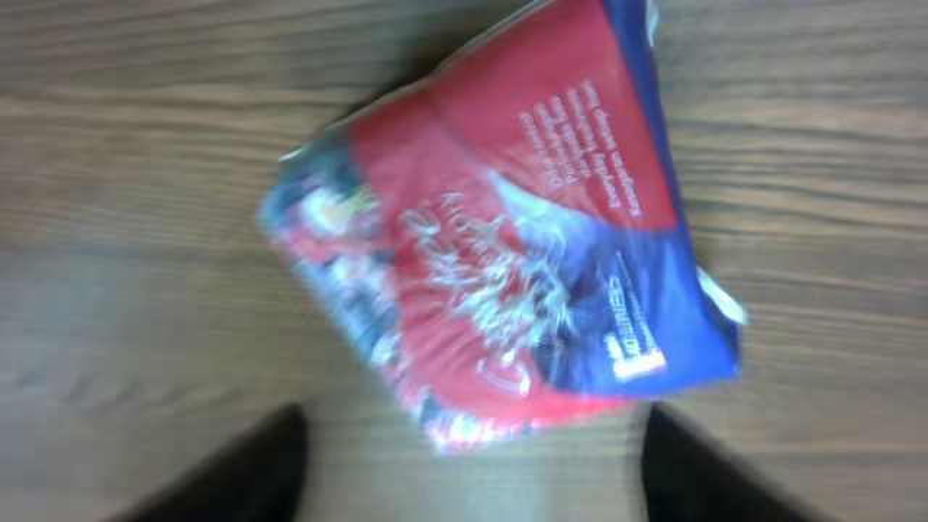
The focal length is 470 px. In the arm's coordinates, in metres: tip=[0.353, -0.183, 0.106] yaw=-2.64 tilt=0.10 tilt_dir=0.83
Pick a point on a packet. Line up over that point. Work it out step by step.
Packet: pixel (474, 222)
Going straight down, the gripper lands at: (480, 288)
Offset right in the picture: about -0.001 m
Offset up in the picture: about 0.022 m
Picture right, in the arm's axes = (cos(yaw), sin(yaw)) = (cos(-2.64), sin(-2.64)) = (-0.877, -0.481)
Picture up, in the arm's axes = (-sin(yaw), cos(yaw)) = (0.481, -0.877)
Move = offset right * picture right + offset up * picture up = -0.001 * (-0.877, -0.481) + 0.022 * (0.481, -0.877) = (0.011, -0.019) m
Target = tip + move = (0.353, -0.183) + (0.011, -0.019) = (0.364, -0.202) m
Distance to move = sqrt(0.011^2 + (-0.019)^2) = 0.022 m
Lined up to begin with (within 0.02 m)? 0.022 >= 0.02, so no
